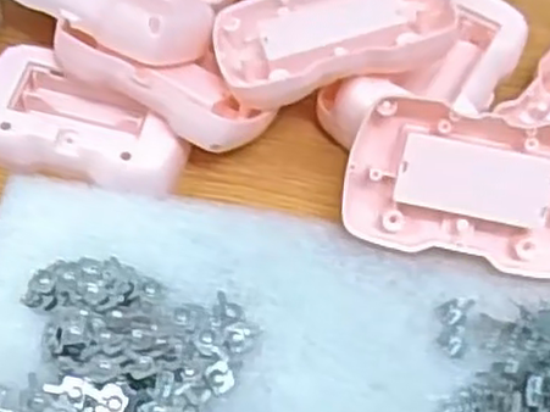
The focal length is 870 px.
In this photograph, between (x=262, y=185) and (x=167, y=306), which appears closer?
(x=167, y=306)

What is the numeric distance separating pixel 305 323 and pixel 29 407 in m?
0.098

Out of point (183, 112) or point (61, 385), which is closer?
point (61, 385)

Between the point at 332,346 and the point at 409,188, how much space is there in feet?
0.209

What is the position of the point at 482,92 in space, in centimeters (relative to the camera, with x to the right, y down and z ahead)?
(8.1, -4.5, 35.5)

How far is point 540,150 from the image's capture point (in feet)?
1.034

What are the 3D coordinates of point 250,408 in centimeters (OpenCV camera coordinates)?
(-0.8, 6.7, 28.5)

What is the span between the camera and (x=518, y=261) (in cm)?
32.5

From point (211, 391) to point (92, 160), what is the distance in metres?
0.101

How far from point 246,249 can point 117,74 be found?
81mm

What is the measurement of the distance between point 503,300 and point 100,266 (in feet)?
0.471

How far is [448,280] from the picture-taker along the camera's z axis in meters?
0.322

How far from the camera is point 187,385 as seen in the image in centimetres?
28.4

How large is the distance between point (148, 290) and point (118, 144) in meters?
0.061

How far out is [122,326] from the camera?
0.288 meters

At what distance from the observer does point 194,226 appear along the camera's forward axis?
0.323 m

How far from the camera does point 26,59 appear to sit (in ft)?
1.125

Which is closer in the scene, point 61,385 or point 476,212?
point 61,385

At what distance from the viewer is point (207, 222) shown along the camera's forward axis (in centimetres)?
32.5

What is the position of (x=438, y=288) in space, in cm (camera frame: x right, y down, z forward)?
(5.8, 3.0, 32.1)

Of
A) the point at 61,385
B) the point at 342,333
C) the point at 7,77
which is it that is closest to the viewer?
the point at 61,385

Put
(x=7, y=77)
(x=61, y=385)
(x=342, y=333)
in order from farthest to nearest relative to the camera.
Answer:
(x=7, y=77) > (x=342, y=333) > (x=61, y=385)

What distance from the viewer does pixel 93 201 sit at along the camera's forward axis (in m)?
0.320
